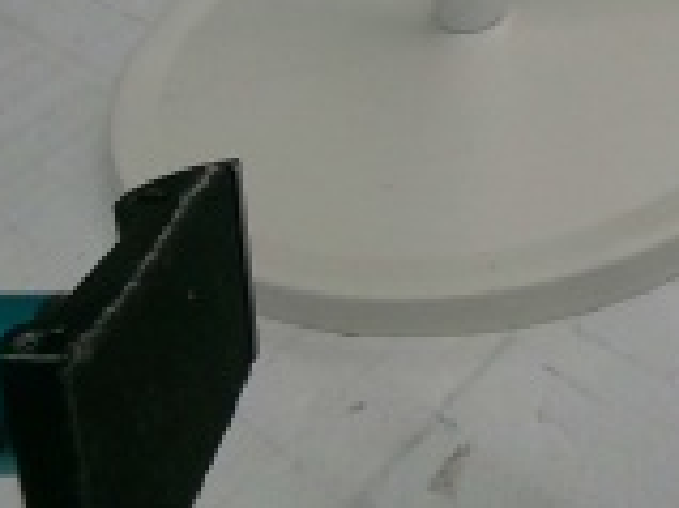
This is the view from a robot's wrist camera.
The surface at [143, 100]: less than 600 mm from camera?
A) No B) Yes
B) Yes
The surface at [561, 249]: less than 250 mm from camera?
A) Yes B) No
A) Yes
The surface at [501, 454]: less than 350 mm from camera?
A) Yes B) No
A) Yes
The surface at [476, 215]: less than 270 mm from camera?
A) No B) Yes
B) Yes
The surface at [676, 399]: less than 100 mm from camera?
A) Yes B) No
B) No
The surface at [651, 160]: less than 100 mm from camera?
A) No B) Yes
A) No
